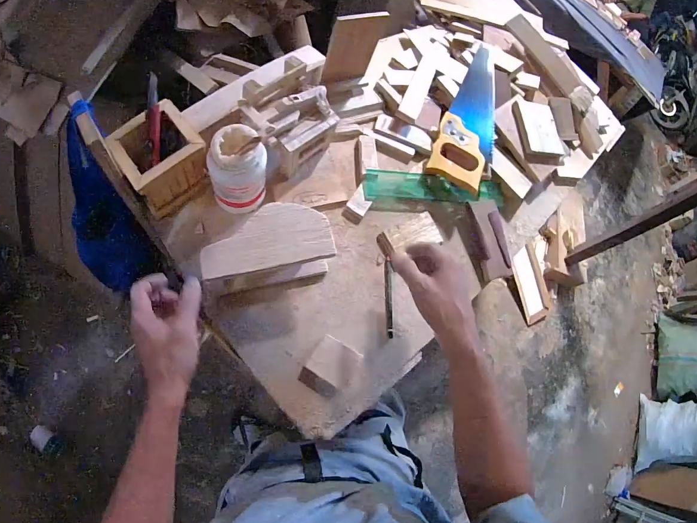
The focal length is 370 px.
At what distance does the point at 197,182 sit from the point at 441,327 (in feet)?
1.314

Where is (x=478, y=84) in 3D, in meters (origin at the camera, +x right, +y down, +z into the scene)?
(0.263, -0.350, 0.638)

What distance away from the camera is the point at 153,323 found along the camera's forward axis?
336 mm

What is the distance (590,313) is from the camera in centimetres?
173.0

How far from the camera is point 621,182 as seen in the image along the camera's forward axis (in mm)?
2138

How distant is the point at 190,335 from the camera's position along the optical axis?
1.136ft

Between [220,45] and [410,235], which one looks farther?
[220,45]

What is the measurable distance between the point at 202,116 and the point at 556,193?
2.270 ft

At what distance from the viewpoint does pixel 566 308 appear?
1.687m

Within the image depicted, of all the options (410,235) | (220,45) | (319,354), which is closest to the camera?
(319,354)

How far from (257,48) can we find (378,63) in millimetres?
354

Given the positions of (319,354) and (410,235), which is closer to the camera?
(319,354)

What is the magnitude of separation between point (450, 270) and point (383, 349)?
0.562ft

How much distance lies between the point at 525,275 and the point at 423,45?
48.84 inches

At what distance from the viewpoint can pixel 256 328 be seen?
48.9cm

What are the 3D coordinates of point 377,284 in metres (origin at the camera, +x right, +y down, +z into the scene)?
(0.043, 0.033, 0.543)

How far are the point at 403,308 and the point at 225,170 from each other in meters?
0.316

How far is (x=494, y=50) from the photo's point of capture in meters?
0.679

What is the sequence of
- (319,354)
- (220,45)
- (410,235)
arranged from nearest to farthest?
(319,354)
(410,235)
(220,45)

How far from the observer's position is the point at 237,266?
16.35 inches

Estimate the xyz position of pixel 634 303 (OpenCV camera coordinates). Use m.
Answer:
(1.829, 0.253, 1.797)

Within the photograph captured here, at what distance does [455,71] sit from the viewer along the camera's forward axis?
2.169ft
